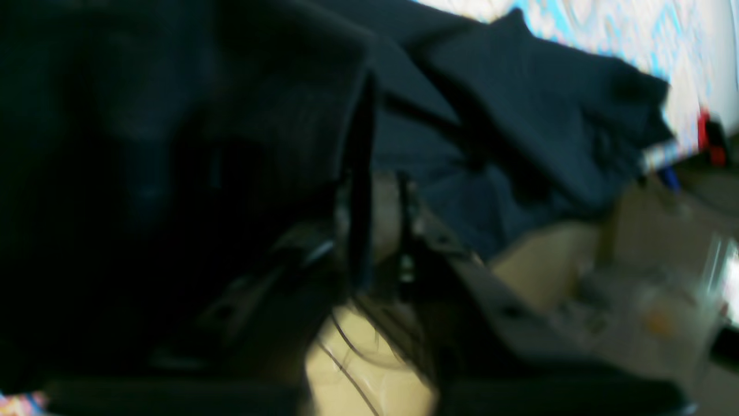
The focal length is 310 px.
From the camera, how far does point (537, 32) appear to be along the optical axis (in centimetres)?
24.2

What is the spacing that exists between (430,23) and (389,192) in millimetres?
132

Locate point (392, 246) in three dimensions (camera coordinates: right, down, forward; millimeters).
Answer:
(5, 11, 96)

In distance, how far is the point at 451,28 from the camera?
0.608ft

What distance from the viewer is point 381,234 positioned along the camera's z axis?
95 millimetres

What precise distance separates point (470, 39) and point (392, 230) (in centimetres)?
15.2

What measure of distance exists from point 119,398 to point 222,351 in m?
0.02

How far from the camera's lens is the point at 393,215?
9.7 centimetres

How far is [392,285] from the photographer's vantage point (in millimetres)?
97

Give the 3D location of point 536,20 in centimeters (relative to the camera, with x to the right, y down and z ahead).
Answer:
(12.4, -14.7, 24.0)

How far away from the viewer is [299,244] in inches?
3.33

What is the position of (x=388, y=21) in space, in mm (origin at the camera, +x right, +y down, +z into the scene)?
(7, -105, 173)

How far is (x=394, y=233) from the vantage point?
96 millimetres

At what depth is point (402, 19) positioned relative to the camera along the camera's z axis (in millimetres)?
175

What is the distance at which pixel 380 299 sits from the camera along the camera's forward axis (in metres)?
0.10
